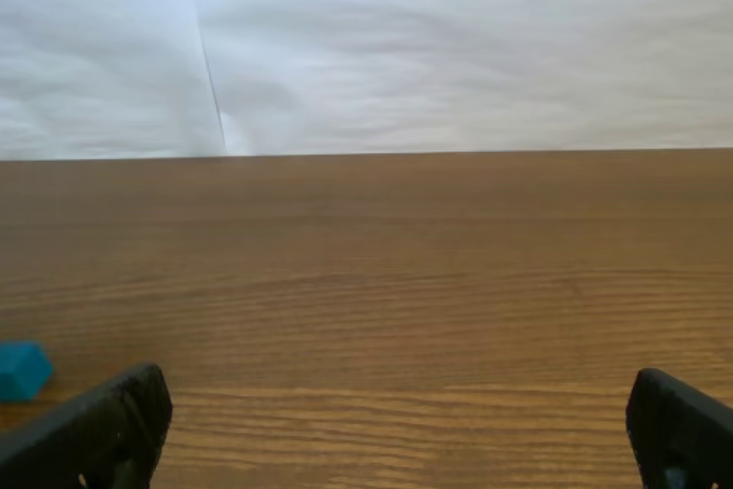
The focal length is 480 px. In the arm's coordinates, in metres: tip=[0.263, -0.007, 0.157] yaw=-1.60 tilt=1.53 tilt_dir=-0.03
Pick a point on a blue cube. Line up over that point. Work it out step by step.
Blue cube: pixel (12, 371)
Spot straight below the gripper: below the image
Error right in the image ≈ -0.247 m
Error up in the image ≈ 0.141 m
Image right, in the arm's axes = (cos(yaw), sin(yaw)) = (cos(-1.60), sin(-1.60)) = (-0.029, -1.000)
Image up, in the arm's axes = (-sin(yaw), cos(yaw)) = (1.000, -0.029)
Move = error right * image right + error up * image up = -0.247 * (-0.029, -1.000) + 0.141 * (1.000, -0.029) = (0.148, 0.243) m
Goal = tip + move = (0.263, -0.007) + (0.148, 0.243) = (0.411, 0.236) m
Distance to move = sqrt(0.148^2 + 0.243^2) = 0.285 m
Lined up to begin with (within 0.02 m)? 0.285 >= 0.02, so no
